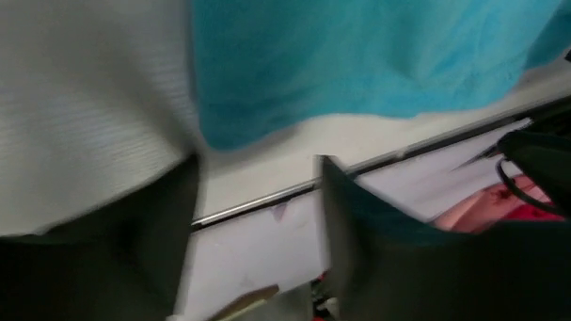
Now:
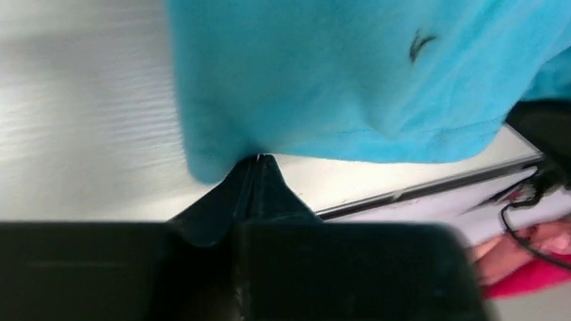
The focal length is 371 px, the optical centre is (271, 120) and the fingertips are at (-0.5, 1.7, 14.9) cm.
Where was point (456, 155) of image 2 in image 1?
[485, 100]
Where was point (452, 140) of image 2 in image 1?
[481, 83]
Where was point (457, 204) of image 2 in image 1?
[453, 161]
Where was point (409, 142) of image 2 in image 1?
[436, 89]
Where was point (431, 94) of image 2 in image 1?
[465, 29]
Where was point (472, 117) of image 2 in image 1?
[504, 53]
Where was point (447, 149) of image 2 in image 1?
[476, 93]
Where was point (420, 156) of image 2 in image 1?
[447, 104]
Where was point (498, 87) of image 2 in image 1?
[528, 16]
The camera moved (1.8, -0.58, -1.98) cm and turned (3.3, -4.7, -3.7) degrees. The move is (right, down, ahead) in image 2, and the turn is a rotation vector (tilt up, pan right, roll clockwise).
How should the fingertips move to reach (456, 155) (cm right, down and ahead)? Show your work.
In image 1: (485, 100)
Lens distortion: small
Without the rotation = (485, 100) rotated by (-3.3, 4.7, 3.7) degrees = (528, 136)
Disparity in x = 528 − 456 = 72 px
Pixels from centre = 528 − 271 = 257 px
Depth = (focal length × move right − pixels from centre × move ahead) ÷ disparity = (371 × 1.8 − 257 × (-1.98)) ÷ 72 = (667.8 − (-508.86)) ÷ 72 = 1176.66 ÷ 72 = 16.3 cm
Right of the camera = (x − centre x) × depth ÷ focal length = (456 − 271) × 16.3 ÷ 371 = 8.1 cm
Down from the camera = (y − centre y) × depth ÷ focal length = (155 − 120) × 16.3 ÷ 371 = 1.5 cm
From the fingertips = (right, down, depth) − fingertips = (8.1, 1.5, 16.3) − (-0.5, 1.7, 14.9) = (8.6, -0.2, 1.4) cm
Between the fingers? no
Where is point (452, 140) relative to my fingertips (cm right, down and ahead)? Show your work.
In image 1: (481, 83)
Lens distortion: small
Without the rotation = (481, 83) rotated by (-3.3, 4.7, 3.7) degrees = (524, 118)
Disparity in x = 524 − 452 = 72 px
Pixels from centre = 524 − 271 = 253 px
Depth = (focal length × move right − pixels from centre × move ahead) ÷ disparity = (371 × 1.8 − 253 × (-1.98)) ÷ 72 = (667.8 − (-500.94)) ÷ 72 = 1168.74 ÷ 72 = 16.2 cm
Right of the camera = (x − centre x) × depth ÷ focal length = (452 − 271) × 16.2 ÷ 371 = 7.9 cm
Down from the camera = (y − centre y) × depth ÷ focal length = (140 − 120) × 16.2 ÷ 371 = 0.9 cm
From the fingertips = (right, down, depth) − fingertips = (7.9, 0.9, 16.2) − (-0.5, 1.7, 14.9) = (8.4, -0.8, 1.3) cm
Between the fingers? no
